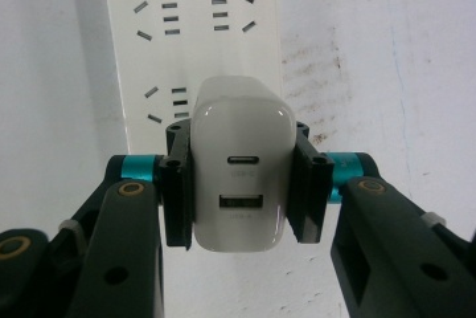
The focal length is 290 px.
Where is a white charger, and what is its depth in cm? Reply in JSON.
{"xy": [243, 121], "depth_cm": 8.5}
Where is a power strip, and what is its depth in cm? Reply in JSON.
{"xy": [187, 41], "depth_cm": 14.7}
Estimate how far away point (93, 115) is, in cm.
17.8
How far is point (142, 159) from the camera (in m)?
0.09
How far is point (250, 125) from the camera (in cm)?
8.6
